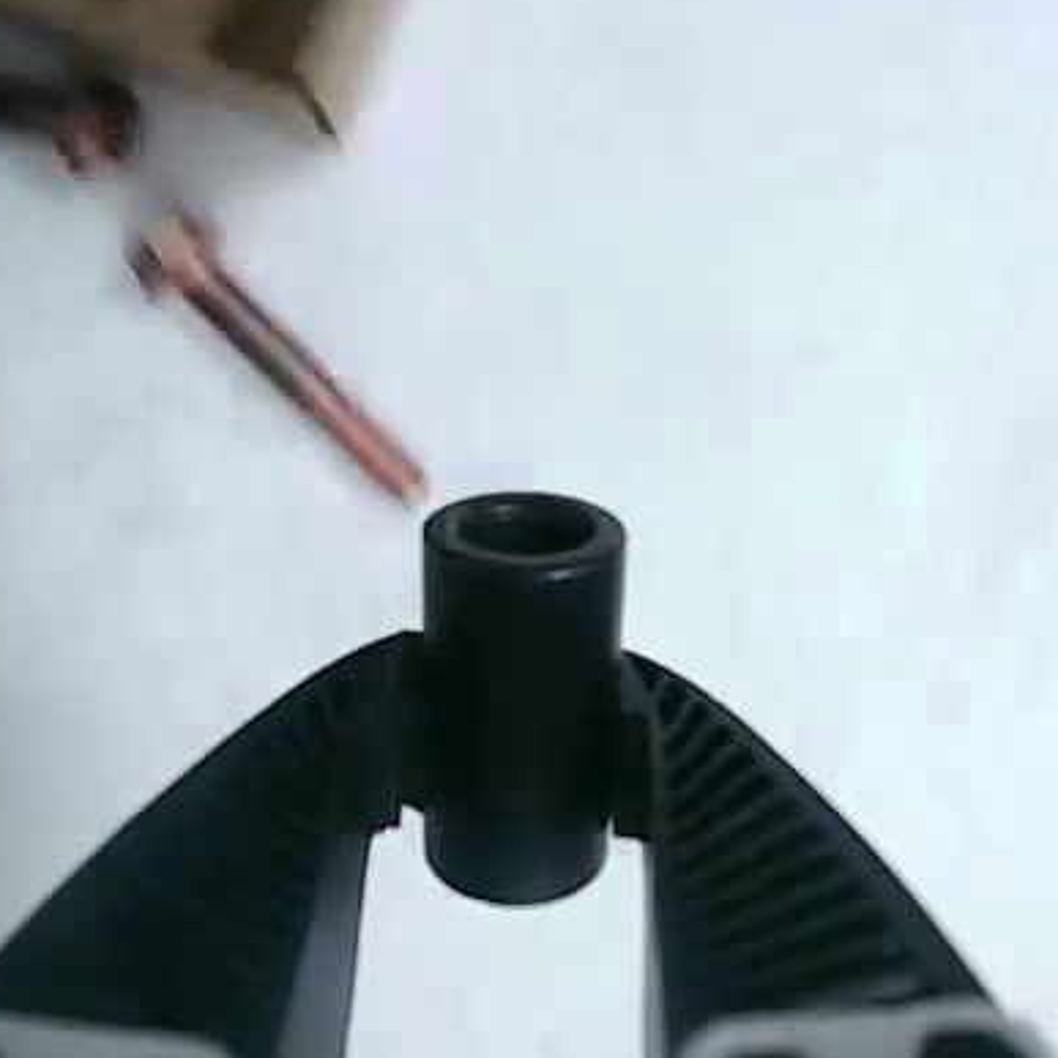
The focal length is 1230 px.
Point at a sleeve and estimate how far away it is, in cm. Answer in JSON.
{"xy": [523, 643], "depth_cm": 12.1}
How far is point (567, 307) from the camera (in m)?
0.248
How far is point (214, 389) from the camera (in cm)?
24.8
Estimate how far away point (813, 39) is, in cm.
24.1
